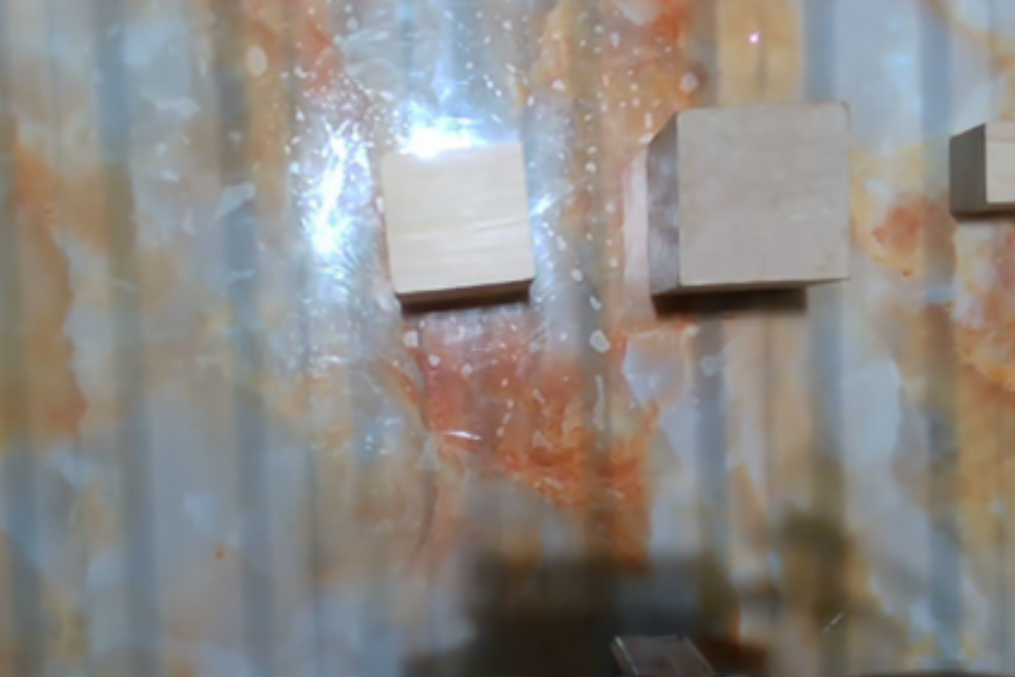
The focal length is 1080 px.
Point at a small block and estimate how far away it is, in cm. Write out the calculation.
Position in the image: (452, 193)
Edges: (450, 151), (465, 300)
Apparent size = √((465 − 450)² + (300 − 151)²) = 150 px
Physical size ≈ 5.1 cm
Depth = focal length × physical size / apparent size = 1080 × 5.1 / 150 = 36.7 cm
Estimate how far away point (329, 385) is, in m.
0.424
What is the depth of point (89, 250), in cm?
42.1
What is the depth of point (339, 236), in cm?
42.1
